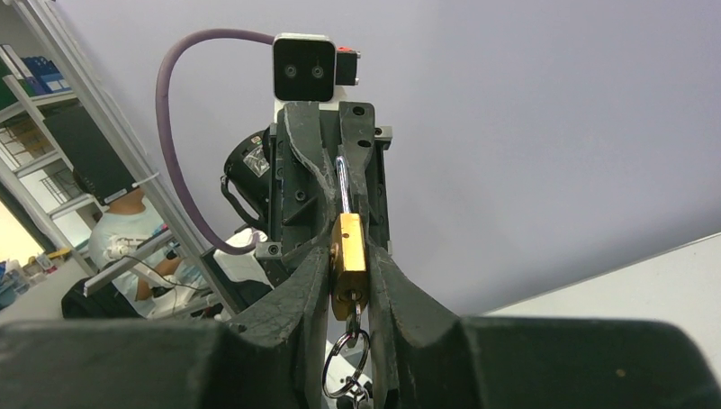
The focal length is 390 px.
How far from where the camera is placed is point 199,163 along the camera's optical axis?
0.727m

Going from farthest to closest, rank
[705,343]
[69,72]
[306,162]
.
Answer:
[69,72] > [705,343] > [306,162]

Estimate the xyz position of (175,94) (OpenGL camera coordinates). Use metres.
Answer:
(-0.324, 0.193, -0.676)

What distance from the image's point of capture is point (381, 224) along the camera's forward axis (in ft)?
0.743

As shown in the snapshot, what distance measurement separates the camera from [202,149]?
71.6 centimetres

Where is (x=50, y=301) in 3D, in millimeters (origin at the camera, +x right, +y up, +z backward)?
(-1801, -563, -2224)

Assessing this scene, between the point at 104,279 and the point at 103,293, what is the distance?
5.548 feet

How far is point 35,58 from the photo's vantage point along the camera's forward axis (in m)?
2.367

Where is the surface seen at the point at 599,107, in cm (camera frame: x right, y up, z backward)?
(42.6, 17.2, -69.5)

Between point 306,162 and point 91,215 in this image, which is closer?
point 306,162

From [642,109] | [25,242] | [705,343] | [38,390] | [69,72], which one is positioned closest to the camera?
[38,390]

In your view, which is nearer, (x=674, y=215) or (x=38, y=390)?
(x=38, y=390)

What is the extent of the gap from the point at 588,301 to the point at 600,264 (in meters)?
0.131

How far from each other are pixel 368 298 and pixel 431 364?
0.280ft

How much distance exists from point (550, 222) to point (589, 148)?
161mm

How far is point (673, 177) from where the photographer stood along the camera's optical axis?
29.58 inches

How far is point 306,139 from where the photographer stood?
0.214 metres

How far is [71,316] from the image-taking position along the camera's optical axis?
220.4cm

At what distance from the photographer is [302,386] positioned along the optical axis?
60mm

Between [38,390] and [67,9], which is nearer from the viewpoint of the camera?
[38,390]

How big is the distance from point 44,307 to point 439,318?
9.285ft

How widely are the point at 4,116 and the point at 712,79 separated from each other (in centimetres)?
296.1

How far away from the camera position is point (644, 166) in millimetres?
741
